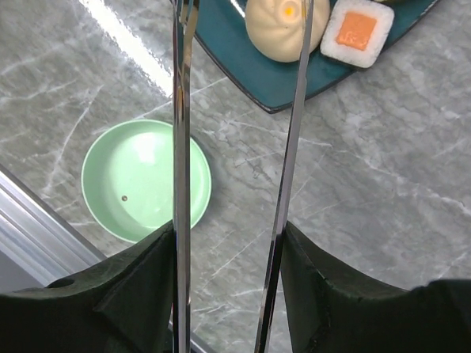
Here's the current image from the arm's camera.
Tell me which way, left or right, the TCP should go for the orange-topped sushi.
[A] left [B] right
B
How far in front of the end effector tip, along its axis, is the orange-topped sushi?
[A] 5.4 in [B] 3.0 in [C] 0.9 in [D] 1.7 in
A
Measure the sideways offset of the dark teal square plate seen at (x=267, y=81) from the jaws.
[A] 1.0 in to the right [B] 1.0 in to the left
A
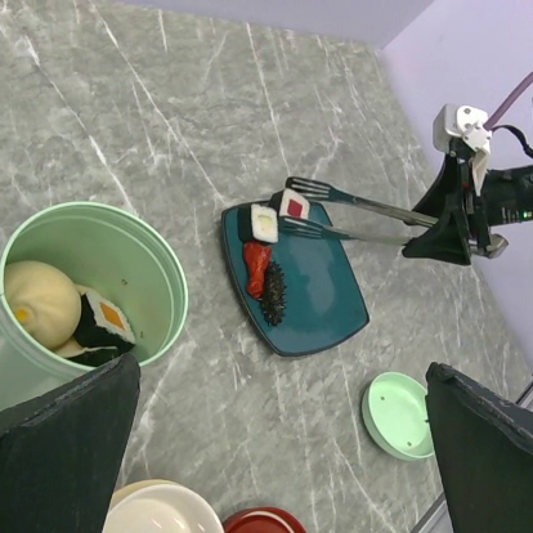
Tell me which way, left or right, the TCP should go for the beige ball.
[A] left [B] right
A
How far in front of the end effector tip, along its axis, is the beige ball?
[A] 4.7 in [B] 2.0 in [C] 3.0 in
A
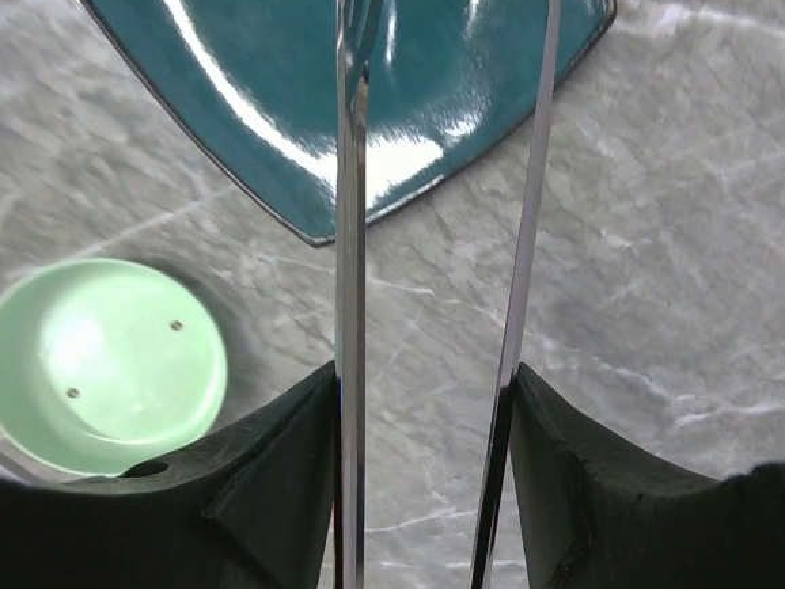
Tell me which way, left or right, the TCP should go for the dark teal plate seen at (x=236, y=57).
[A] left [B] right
A
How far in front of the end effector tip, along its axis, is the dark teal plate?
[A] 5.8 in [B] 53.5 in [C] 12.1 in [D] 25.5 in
A
